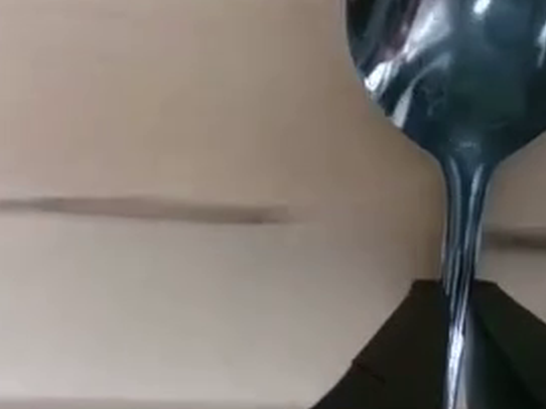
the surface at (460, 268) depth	10 cm.
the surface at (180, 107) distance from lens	9 cm.
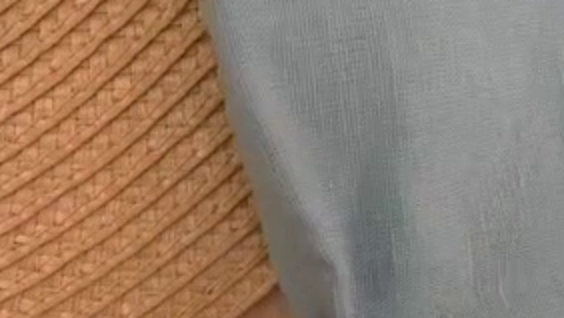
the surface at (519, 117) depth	13 cm.
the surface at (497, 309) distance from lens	12 cm.
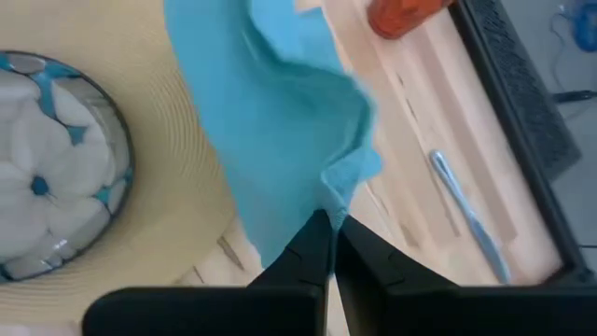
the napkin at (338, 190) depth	10 cm.
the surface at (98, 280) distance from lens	30 cm.
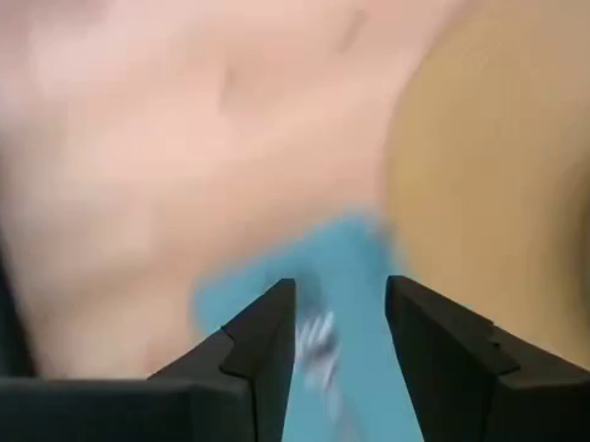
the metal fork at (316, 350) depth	24 cm.
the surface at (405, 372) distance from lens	9 cm.
